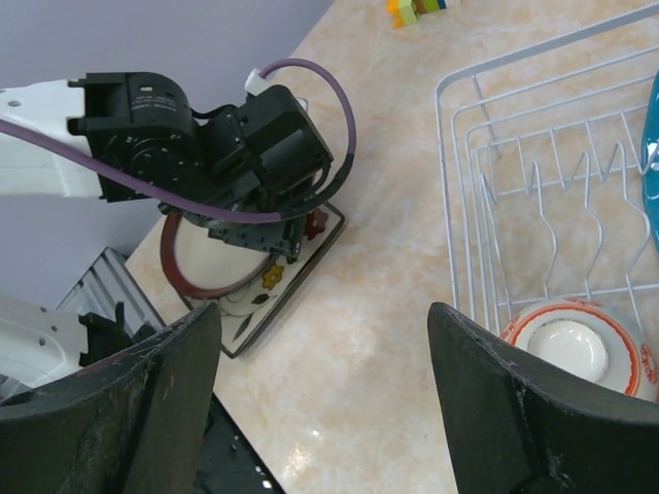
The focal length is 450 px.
<question>How much distance lies between the orange-white bowl at (575, 345) and the spot at pixel (147, 275), point to point? Report lengths in inches.</question>
<answer>23 in</answer>
<question>Please determine whether the spot at pixel (567, 469) is closer to the camera than the orange-white bowl at (575, 345).</question>
<answer>Yes</answer>
<question>How far is the spot at pixel (203, 195) from the spot at pixel (567, 469)? Report lengths in inches.</question>
<answer>12 in</answer>
